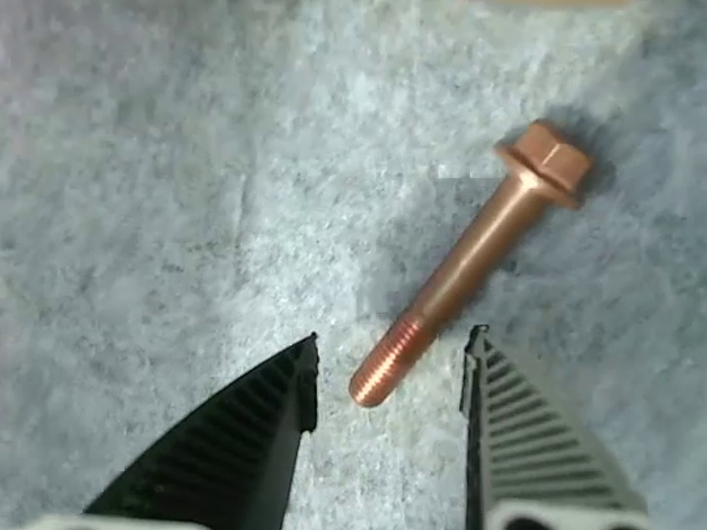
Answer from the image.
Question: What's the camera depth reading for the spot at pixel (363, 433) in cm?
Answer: 15.3 cm

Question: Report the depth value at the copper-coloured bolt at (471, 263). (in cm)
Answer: 12.6 cm

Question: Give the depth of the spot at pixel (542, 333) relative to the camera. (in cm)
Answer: 13.7 cm

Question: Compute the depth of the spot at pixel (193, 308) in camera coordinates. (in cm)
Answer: 14.3 cm

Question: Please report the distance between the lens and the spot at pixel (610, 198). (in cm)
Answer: 12.4 cm

